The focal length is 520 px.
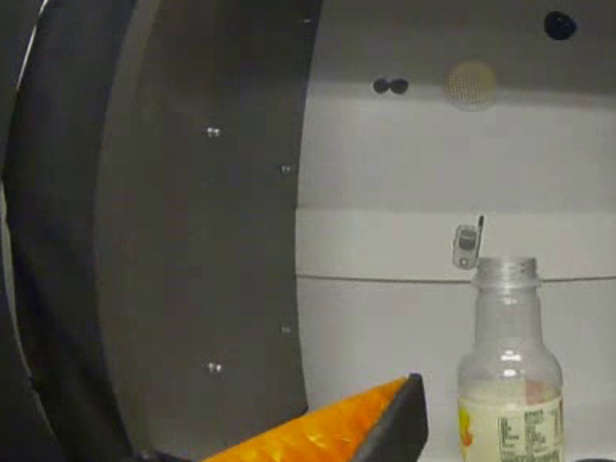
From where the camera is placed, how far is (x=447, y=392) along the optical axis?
0.516 meters

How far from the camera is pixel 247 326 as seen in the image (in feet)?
1.360

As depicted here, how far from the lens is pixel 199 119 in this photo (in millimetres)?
324

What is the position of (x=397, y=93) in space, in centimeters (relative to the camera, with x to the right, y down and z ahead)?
(9.2, -16.7, 53.1)

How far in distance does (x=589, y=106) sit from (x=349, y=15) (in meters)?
0.304

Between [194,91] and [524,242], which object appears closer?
[194,91]

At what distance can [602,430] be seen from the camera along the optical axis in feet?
1.394

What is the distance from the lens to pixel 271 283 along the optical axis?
18.76 inches

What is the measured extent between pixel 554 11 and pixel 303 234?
0.405 metres

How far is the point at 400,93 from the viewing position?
53.0 centimetres

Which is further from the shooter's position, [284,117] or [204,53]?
[284,117]

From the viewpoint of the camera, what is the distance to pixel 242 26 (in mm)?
363

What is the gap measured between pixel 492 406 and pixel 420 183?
0.304 metres

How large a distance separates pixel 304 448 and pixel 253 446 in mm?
13

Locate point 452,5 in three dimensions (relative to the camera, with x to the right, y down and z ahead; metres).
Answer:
(0.148, -0.293, 0.519)

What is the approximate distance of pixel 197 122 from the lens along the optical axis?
32.3 centimetres

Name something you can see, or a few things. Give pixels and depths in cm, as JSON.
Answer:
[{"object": "white shelf ledge", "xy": [381, 245], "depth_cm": 52.8}, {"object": "open dark cabinet", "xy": [221, 184], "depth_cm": 36.9}]

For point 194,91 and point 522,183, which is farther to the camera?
point 522,183
